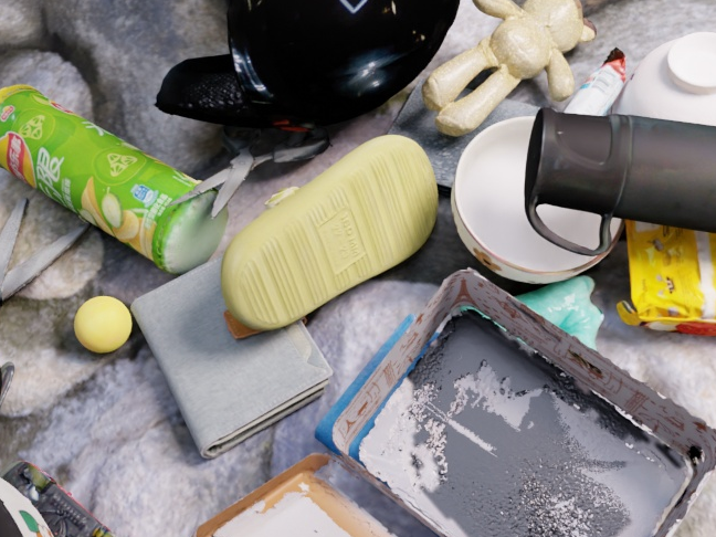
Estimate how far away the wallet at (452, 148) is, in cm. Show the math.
Endpoints: (439, 191), (536, 105)
Actual size ≈ 9.8 cm
Apparent size = sqrt((536 - 439)^2 + (191 - 105)^2) = 130 px
Focal length ≈ 1010 px
Distance = focal length * actual size / apparent size = 1010 * 9.8 / 130 = 76.1 cm
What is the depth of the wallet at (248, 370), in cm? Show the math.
Endpoints: (192, 270), (272, 425)
Actual size ≈ 12.0 cm
Apparent size = sqrt((272 - 192)^2 + (425 - 270)^2) = 174 px
Distance = focal length * actual size / apparent size = 1010 * 12.0 / 174 = 69.7 cm
